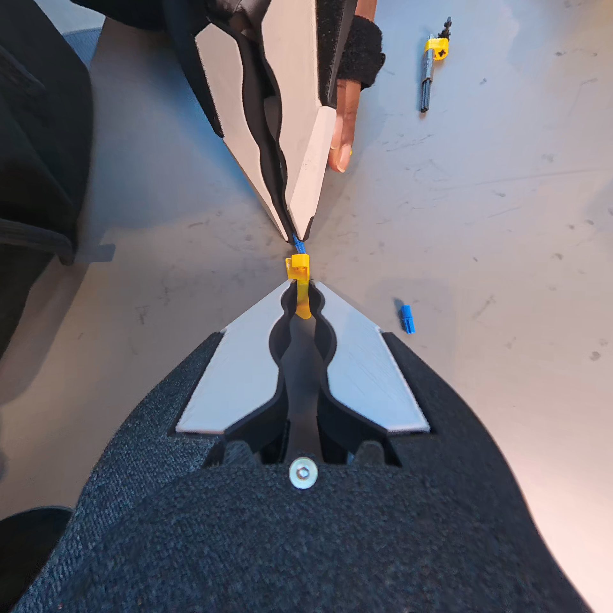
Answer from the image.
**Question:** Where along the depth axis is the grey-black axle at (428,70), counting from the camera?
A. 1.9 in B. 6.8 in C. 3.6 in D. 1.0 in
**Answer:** B

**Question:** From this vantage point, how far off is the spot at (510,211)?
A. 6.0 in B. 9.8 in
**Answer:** A

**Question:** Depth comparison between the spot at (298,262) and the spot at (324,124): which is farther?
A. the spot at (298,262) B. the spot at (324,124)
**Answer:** A

